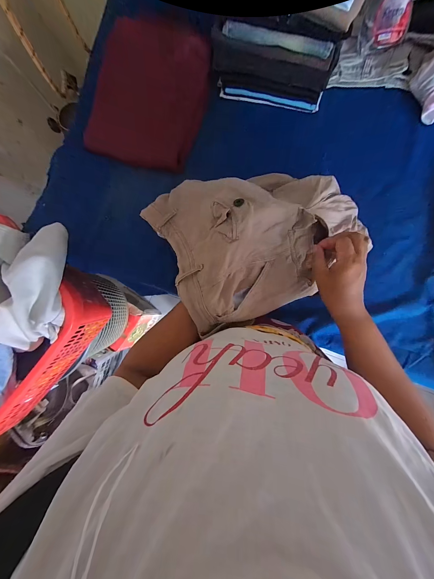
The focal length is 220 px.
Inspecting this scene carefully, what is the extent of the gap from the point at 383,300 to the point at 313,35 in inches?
20.26

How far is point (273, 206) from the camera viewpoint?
346 mm

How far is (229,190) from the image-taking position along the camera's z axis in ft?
1.24

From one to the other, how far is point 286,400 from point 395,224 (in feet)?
1.60

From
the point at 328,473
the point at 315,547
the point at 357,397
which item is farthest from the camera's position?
the point at 357,397

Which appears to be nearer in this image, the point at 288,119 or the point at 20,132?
the point at 288,119

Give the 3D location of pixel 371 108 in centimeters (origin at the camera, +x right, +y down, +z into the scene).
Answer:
(33.9, -39.8, 47.3)

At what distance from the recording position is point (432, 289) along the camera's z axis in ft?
1.44

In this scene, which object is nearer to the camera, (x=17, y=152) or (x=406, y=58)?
(x=406, y=58)

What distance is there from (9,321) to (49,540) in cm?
50.0

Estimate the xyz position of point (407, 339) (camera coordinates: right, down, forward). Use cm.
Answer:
(38.4, 10.1, 43.4)

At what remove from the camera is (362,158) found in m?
0.48

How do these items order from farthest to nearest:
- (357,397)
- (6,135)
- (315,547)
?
(6,135) > (357,397) > (315,547)

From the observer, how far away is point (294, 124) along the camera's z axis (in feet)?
1.72

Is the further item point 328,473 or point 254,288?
point 254,288

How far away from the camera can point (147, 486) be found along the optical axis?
134 millimetres

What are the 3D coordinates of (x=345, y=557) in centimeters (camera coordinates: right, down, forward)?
(6.5, 13.7, 11.0)

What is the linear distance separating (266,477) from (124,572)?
8.4 cm

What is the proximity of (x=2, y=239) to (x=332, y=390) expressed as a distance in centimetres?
66.8

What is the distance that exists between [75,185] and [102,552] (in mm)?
638

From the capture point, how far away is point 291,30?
394mm

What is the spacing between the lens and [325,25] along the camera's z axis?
14.46 inches

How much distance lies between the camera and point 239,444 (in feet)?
0.48
